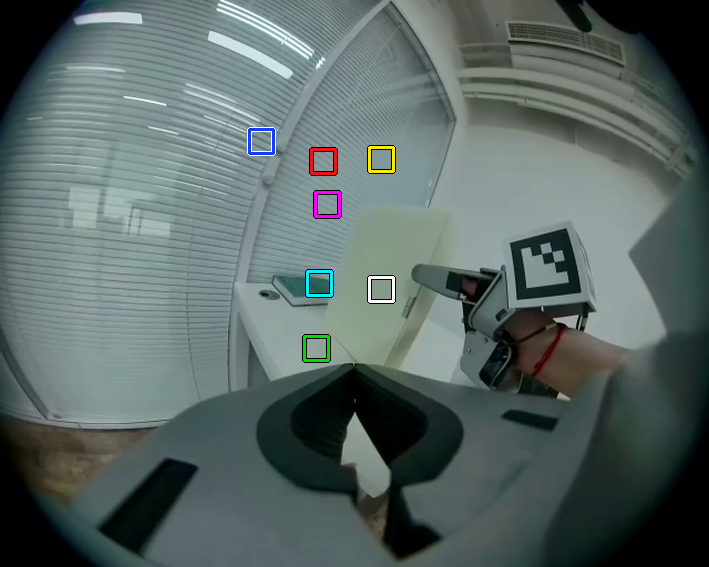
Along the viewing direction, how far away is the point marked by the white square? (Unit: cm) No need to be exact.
Maybe 30 cm.
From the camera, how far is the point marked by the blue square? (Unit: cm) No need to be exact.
The camera is 37 cm from the point marked by the blue square.
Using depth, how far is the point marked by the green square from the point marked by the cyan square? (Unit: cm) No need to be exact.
Straight line: 35 cm.
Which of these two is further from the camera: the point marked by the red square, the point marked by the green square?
The point marked by the red square is more distant.
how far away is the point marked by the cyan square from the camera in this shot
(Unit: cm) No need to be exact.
Depth: 66 cm.
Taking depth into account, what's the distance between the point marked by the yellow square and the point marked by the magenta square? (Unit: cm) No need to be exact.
Straight line: 38 cm.
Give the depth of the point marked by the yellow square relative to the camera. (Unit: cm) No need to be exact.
Depth: 70 cm.
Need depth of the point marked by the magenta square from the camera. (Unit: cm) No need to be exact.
About 62 cm from the camera.
